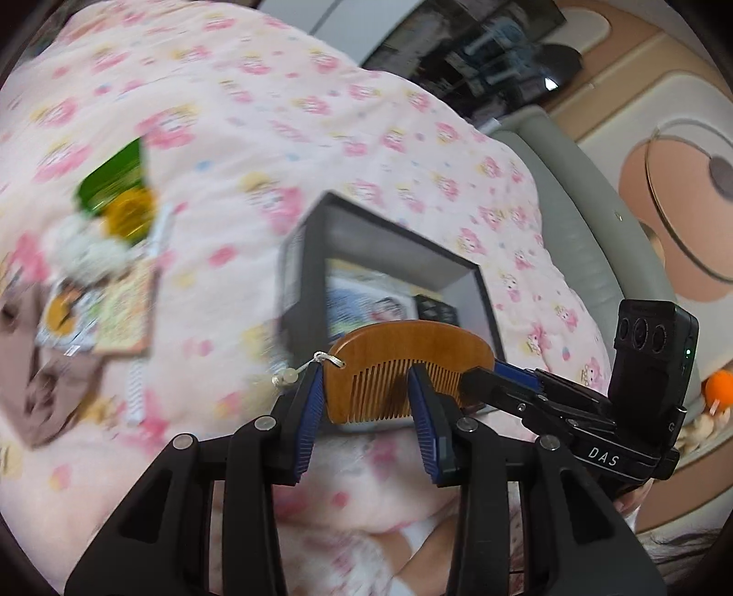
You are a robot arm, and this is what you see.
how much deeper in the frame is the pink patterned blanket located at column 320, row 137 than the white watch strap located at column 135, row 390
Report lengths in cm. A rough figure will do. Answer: ~35 centimeters.
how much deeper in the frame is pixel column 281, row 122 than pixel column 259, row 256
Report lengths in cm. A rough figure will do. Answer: ~15 centimeters.
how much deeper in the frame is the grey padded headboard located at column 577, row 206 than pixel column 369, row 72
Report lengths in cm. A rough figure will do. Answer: ~21 centimeters.
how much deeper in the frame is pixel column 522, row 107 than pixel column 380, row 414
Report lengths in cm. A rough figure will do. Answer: ~94 centimeters.
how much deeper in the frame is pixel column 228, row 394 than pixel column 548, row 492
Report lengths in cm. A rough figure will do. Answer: ~18 centimeters.
